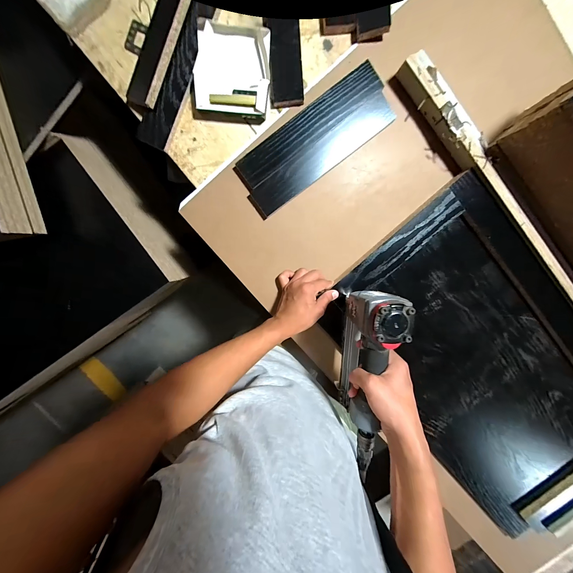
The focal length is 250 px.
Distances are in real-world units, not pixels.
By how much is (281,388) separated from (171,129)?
0.484 metres

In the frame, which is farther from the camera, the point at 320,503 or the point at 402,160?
the point at 402,160

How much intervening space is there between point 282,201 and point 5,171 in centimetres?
54.4

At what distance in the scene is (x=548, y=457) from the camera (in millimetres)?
560

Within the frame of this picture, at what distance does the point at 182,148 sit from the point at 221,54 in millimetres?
165

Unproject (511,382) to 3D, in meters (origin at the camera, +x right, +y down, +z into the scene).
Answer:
(0.490, 0.210, 0.537)

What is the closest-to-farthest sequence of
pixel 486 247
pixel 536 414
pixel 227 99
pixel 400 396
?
pixel 400 396
pixel 227 99
pixel 486 247
pixel 536 414

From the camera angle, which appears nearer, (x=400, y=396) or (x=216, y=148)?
(x=400, y=396)

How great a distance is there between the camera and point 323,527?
19.5 cm

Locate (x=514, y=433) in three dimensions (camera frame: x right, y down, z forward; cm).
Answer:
(51.2, 33.1, 55.6)

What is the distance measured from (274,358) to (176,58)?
56.8 centimetres

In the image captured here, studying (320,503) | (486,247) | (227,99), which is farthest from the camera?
(486,247)

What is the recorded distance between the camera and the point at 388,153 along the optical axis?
47.1 centimetres

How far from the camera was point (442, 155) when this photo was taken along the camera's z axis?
476mm

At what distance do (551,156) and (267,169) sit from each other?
46.7 cm

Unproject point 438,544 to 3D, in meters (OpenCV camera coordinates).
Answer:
(0.161, 0.274, 0.262)

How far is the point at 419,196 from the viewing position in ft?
1.600

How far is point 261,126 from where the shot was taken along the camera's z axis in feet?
1.515

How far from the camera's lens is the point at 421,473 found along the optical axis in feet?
0.919

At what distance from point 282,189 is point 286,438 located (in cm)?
39.7

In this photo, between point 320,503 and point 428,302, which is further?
point 428,302

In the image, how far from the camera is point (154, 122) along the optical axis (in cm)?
43.4

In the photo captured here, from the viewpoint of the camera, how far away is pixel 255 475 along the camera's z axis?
0.698ft
